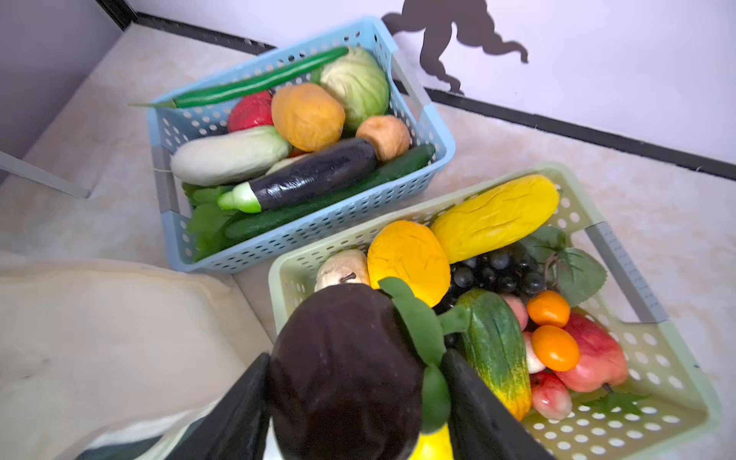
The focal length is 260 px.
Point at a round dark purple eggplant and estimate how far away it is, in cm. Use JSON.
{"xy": [346, 371], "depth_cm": 7.3}
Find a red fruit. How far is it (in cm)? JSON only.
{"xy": [602, 368], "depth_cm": 21.5}
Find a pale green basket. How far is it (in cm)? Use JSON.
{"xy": [571, 433], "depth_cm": 21.0}
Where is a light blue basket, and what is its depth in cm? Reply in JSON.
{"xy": [174, 125], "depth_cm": 30.2}
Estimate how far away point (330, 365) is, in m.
0.07
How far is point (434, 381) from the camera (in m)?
0.08
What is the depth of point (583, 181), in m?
0.32
